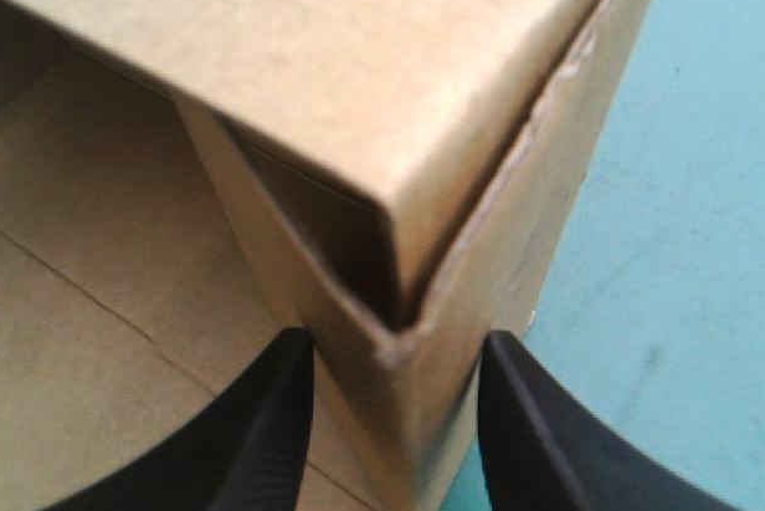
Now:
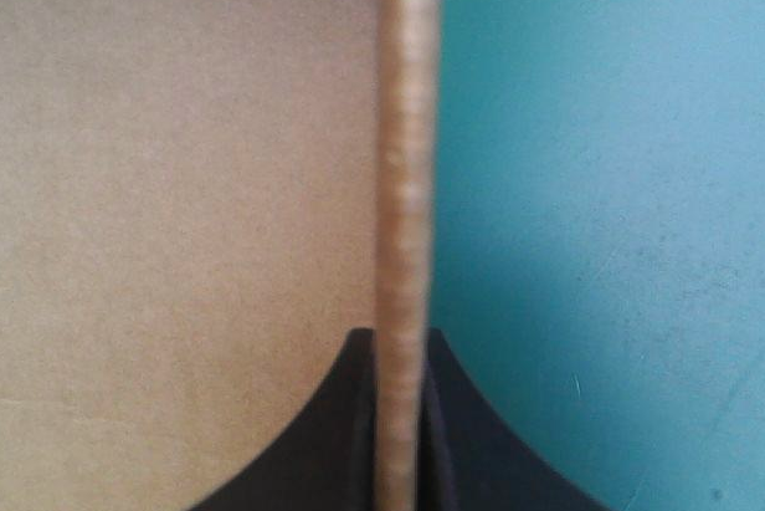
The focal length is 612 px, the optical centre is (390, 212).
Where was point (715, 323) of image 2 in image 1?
[579, 212]
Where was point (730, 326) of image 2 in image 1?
[594, 216]
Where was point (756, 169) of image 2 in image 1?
[646, 74]
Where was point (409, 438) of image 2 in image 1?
moved
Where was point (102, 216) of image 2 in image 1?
out of view
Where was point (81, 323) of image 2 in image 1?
out of view
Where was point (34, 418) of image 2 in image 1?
out of view
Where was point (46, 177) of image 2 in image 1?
out of view
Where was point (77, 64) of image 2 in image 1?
out of view
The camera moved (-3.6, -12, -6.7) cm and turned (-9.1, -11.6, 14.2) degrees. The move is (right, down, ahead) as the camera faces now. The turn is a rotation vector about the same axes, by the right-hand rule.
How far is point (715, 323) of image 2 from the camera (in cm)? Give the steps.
In image 1: (579, 212)
Lens distortion: small
Without the rotation = (579, 212) rotated by (9.1, 11.6, -14.2) degrees = (711, 42)
Parallax in y = 42 − 323 = -281 px
Pixels from centre = 42 − 212 = -170 px
Depth = (focal length × move down − pixels from centre × move ahead) ÷ parallax = (612 × (-12) − (-170) × (-6.7)) ÷ (-281) = (-7344 − 1139) ÷ (-281) = -8483 ÷ (-281) = 30.2 cm
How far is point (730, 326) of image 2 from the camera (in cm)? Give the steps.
In image 1: (594, 216)
Lens distortion: small
Without the rotation = (594, 216) rotated by (9.1, 11.6, -14.2) degrees = (730, 41)
Parallax in y = 41 − 326 = -285 px
Pixels from centre = 41 − 212 = -171 px
Depth = (focal length × move down − pixels from centre × move ahead) ÷ parallax = (612 × (-12) − (-171) × (-6.7)) ÷ (-285) = (-7344 − 1145.7) ÷ (-285) = -8489.7 ÷ (-285) = 29.8 cm
